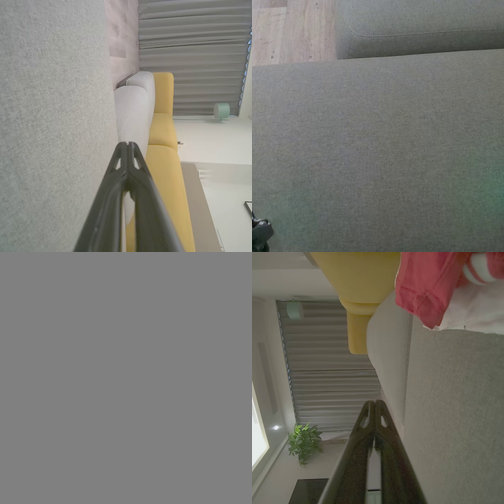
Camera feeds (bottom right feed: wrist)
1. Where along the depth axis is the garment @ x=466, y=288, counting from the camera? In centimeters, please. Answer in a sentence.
The distance from the camera to the garment @ x=466, y=288 is 16.5 centimeters.
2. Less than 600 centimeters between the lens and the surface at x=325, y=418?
Yes
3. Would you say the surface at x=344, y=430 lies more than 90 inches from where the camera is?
Yes
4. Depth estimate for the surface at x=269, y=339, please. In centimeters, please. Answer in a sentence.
The range from the camera to the surface at x=269, y=339 is 343.8 centimeters.
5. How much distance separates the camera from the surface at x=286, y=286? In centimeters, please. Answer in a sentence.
The estimated depth of the surface at x=286, y=286 from the camera is 225.7 centimeters.
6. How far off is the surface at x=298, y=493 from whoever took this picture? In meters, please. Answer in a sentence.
The camera sees the surface at x=298, y=493 at a depth of 2.469 meters.
